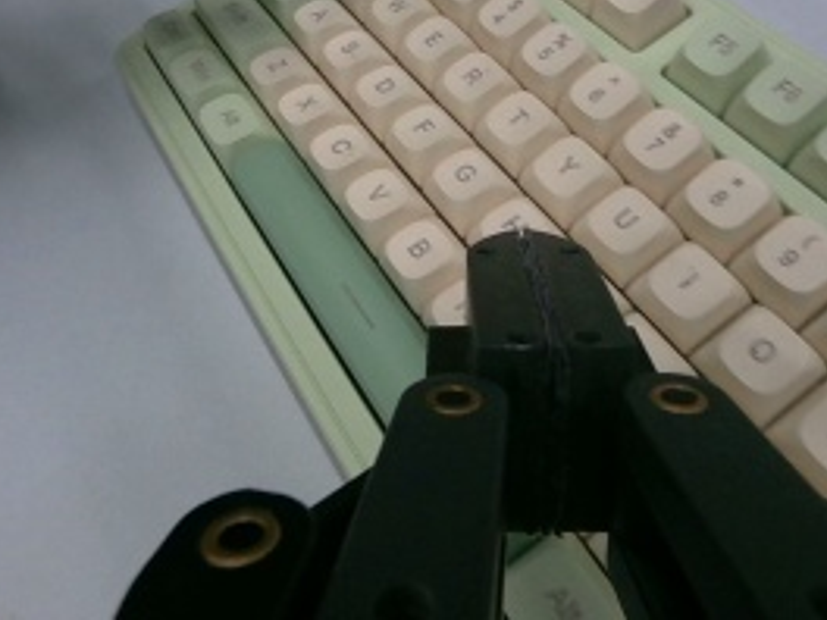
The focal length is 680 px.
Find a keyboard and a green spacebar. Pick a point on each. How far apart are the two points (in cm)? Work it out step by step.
Keyboard: pixel (465, 79), depth: about 17.4 cm
Green spacebar: pixel (358, 311), depth: about 14.7 cm
Offset in the image plane: about 6.1 cm
Depth offset = 17.4 - 14.7 = 2.7 cm
Distance = sqrt(offset in the image plane^2 + depth offset^2) = sqrt(6.1^2 + 2.7^2) = 6.7 cm
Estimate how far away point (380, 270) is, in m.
0.15
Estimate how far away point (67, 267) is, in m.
0.20
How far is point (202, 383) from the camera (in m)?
0.17
